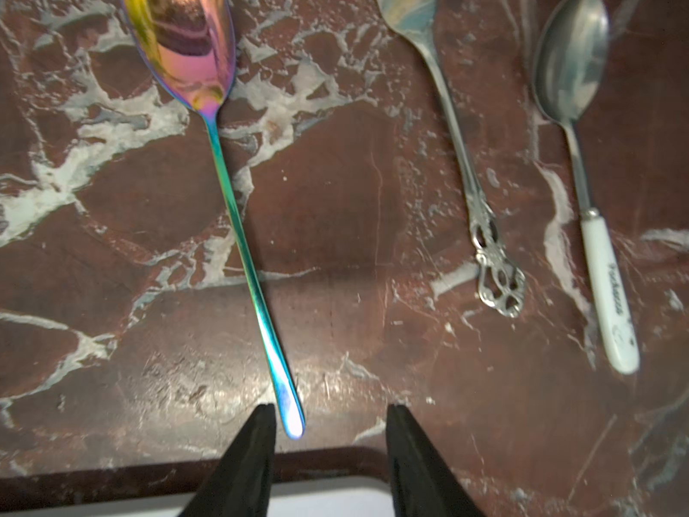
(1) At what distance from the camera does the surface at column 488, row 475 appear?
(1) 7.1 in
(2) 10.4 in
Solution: (1)
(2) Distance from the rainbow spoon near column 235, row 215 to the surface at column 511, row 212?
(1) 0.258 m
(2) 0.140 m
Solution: (2)
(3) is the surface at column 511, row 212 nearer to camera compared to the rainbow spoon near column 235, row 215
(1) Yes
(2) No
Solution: (2)
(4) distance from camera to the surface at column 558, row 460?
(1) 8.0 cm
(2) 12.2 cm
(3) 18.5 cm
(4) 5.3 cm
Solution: (3)
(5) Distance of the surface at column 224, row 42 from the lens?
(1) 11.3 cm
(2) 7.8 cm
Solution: (1)
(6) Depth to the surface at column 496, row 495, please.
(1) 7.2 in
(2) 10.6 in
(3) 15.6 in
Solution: (1)
